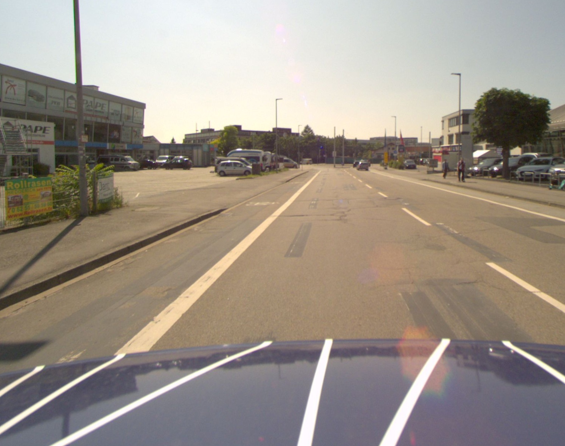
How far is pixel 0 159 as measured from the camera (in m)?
29.7

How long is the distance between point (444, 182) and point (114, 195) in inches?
821

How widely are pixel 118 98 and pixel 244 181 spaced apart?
35.1 meters

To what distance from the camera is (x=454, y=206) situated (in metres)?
11.6

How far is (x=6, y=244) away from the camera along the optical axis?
7526 millimetres

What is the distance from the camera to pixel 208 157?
2807 inches

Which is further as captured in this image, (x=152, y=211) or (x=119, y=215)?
(x=152, y=211)

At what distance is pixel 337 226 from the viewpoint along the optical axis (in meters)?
9.05

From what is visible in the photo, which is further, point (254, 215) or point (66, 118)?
point (66, 118)

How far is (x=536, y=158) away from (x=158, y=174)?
37.4 meters

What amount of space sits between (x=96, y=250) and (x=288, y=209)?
22.2ft

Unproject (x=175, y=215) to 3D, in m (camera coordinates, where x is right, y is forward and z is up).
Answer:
(-3.16, 11.21, 0.32)

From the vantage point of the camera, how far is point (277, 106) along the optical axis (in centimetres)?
4109

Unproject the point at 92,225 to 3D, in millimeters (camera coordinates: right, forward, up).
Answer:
(-4674, 9628, 45)

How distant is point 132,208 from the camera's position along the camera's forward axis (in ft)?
41.6

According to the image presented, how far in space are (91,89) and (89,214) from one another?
44.1m

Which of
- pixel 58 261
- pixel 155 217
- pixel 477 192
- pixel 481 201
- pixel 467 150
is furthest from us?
pixel 467 150

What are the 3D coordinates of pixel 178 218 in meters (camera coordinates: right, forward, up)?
(-2.92, 10.73, 0.22)

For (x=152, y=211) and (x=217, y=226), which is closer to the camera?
(x=217, y=226)

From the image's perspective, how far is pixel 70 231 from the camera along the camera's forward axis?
872 cm

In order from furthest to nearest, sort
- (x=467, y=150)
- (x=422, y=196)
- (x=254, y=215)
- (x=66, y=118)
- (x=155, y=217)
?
1. (x=66, y=118)
2. (x=467, y=150)
3. (x=422, y=196)
4. (x=254, y=215)
5. (x=155, y=217)

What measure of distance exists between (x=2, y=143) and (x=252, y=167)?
2251cm

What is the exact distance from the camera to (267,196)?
58.9ft
